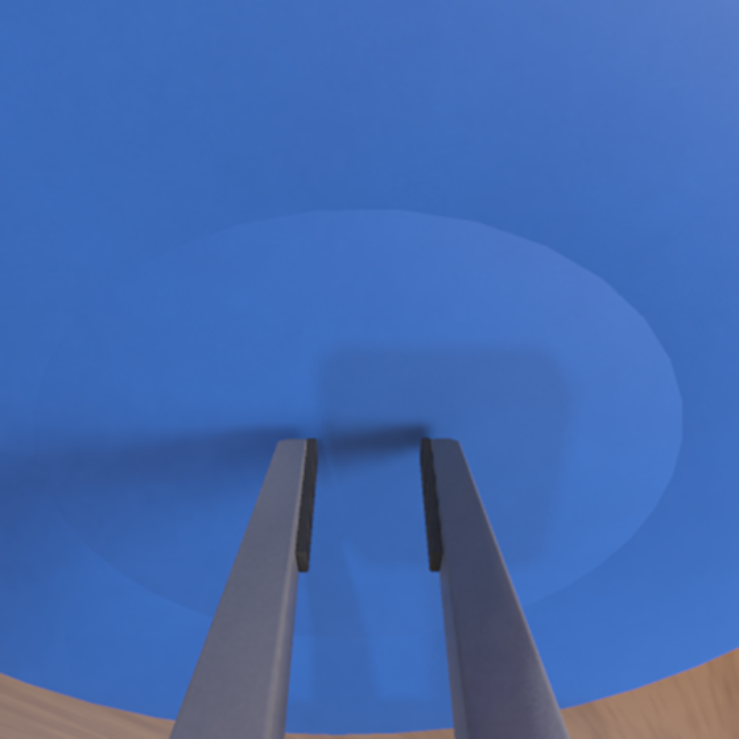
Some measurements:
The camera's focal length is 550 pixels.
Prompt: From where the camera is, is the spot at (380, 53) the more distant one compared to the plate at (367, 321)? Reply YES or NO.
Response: NO

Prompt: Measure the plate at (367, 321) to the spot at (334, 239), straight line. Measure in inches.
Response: 0.6 inches

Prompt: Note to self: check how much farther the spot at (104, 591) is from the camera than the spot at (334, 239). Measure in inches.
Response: 2.4 inches

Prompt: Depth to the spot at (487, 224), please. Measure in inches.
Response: 3.3 inches

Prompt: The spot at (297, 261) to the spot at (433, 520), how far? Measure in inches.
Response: 1.9 inches

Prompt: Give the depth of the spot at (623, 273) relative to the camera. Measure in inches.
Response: 3.5 inches

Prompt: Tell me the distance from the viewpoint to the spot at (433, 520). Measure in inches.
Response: 3.7 inches

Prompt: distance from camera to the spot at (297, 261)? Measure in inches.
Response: 3.4 inches

